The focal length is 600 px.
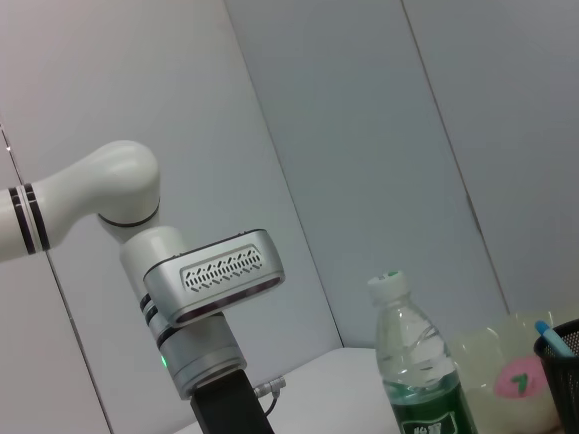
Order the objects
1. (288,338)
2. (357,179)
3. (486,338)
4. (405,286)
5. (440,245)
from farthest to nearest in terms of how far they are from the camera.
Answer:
(288,338) → (357,179) → (440,245) → (486,338) → (405,286)

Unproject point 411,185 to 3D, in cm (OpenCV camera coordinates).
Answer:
(16.0, -4.1, 79.2)

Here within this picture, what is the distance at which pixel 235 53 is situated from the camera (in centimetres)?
103.8

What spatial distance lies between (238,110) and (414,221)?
1.257 ft

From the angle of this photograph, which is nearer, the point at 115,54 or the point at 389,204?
the point at 389,204

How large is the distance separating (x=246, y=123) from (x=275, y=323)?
34.1 cm

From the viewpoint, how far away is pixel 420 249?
2.682 ft

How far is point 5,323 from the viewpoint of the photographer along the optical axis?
0.827 meters

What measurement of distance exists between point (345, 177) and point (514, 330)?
0.347 m

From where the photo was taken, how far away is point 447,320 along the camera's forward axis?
81.6cm

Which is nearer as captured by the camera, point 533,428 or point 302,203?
point 533,428

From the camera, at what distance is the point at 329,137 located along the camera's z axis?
91.2 cm

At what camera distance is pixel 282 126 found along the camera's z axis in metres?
1.007

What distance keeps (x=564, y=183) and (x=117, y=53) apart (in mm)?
675

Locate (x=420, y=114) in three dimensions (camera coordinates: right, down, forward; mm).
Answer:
(161, -126, 743)

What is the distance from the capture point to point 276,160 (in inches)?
41.24

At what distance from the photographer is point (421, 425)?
18.39 inches

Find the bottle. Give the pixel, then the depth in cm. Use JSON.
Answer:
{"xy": [421, 387], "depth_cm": 46.6}
